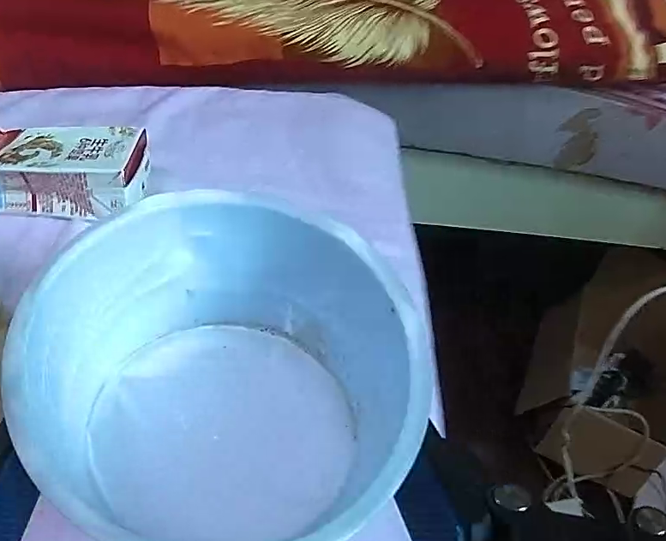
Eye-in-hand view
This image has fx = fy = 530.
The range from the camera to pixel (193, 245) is one hundred twenty-three millimetres.
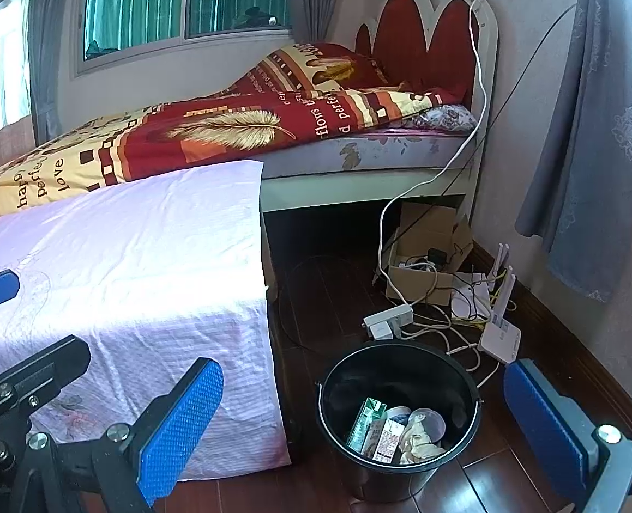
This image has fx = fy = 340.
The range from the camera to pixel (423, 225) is one thousand one hundred eight millimetres.
